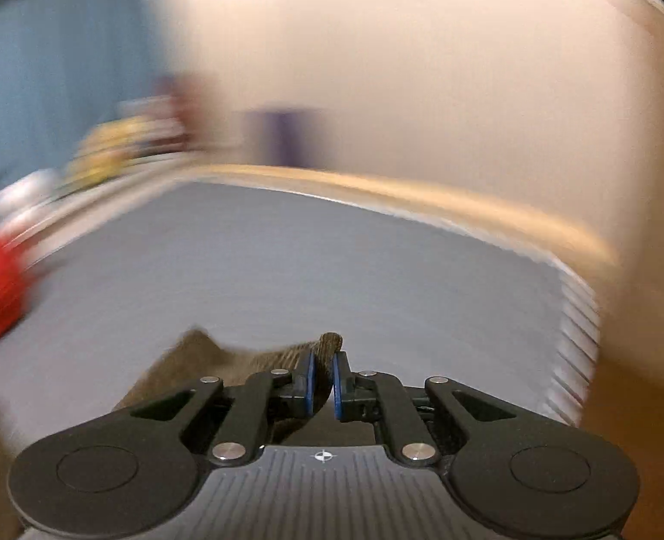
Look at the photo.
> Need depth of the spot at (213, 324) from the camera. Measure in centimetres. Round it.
43 centimetres
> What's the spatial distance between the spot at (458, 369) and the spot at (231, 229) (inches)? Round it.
23 inches
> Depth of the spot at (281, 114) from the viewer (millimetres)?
1153 millimetres
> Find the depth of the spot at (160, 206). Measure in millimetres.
1045 millimetres
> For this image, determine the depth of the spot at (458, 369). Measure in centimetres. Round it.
30 centimetres
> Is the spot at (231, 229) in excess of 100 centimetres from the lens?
no
